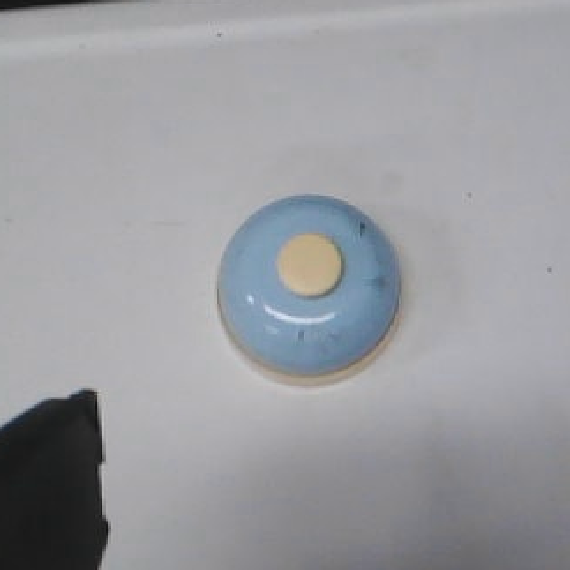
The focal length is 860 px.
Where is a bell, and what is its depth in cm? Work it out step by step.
Position in the image: (309, 292)
Opposite edges: (308, 196), (308, 383)
Size in pixels = 383 − 196 = 187 px
Actual size ≈ 6.2 cm
Depth = focal length × actual size ÷ size in pixels = 860 × 6.2 ÷ 187 = 28.5 cm
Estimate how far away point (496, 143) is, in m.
0.33
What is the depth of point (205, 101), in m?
0.33
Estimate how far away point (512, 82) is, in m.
0.34
